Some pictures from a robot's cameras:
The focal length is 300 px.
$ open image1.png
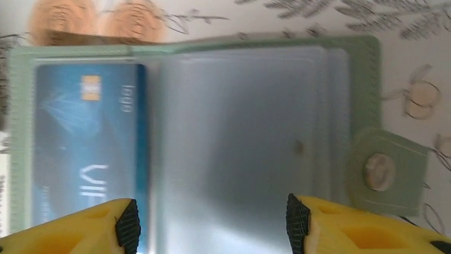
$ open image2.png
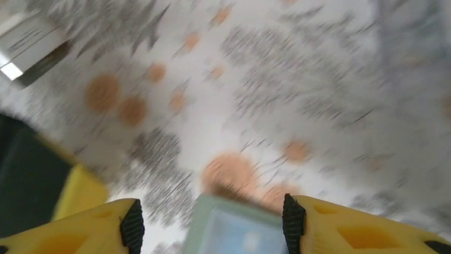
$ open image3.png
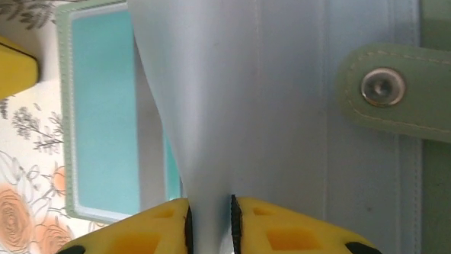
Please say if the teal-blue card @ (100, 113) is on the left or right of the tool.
left
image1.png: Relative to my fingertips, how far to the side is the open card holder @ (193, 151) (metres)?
left: 0.008
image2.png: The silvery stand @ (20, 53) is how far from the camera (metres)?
0.173
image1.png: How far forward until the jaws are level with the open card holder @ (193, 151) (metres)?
0.031
